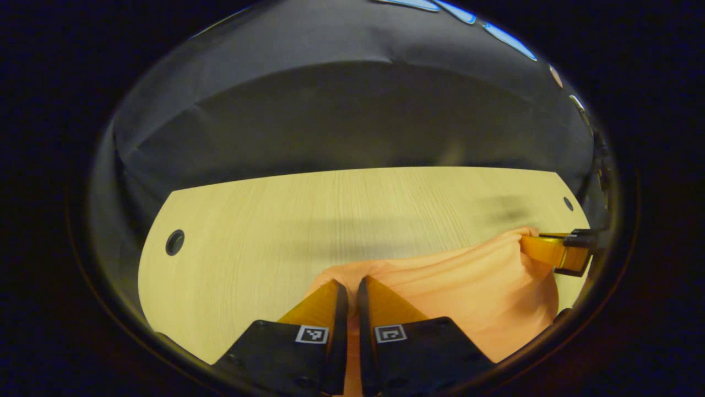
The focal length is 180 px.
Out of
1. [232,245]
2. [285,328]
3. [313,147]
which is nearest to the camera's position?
[285,328]

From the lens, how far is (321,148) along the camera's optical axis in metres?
0.31

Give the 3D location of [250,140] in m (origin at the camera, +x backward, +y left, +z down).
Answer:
(-0.284, 0.196, -0.134)

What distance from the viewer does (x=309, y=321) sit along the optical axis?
0.08 metres

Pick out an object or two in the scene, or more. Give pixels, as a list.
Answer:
- orange shirt [473, 286]

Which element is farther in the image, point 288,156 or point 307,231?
point 288,156

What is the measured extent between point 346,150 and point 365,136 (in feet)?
0.16

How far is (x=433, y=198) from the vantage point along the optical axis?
26.6cm

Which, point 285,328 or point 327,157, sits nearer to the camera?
point 285,328

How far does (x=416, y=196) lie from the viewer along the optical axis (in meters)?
0.27

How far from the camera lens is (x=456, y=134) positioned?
28.4 cm

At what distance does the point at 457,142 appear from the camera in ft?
0.98

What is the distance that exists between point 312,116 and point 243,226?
0.23m

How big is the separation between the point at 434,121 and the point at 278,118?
0.28 meters

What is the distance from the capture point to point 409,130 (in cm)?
28.5

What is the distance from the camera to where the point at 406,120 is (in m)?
0.27

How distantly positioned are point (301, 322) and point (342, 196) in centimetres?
22.0

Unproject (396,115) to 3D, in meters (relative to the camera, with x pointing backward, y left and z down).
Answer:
(-0.263, -0.077, -0.168)
